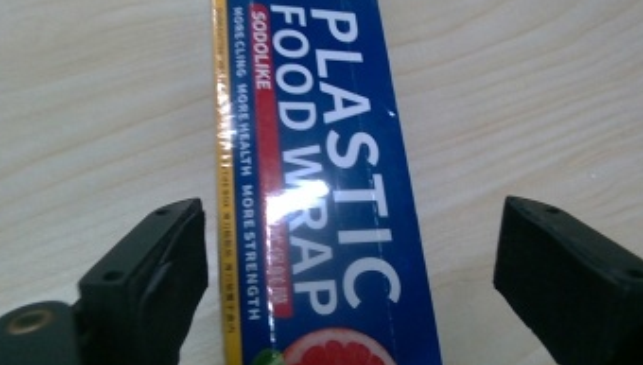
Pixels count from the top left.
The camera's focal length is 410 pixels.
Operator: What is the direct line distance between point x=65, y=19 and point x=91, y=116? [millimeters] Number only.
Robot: 47
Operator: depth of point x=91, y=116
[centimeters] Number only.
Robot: 15.5
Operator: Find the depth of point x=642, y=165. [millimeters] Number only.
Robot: 183
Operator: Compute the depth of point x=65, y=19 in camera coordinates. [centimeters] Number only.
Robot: 16.7
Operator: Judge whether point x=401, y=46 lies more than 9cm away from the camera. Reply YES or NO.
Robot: YES
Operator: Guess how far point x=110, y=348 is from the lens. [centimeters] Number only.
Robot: 6.5
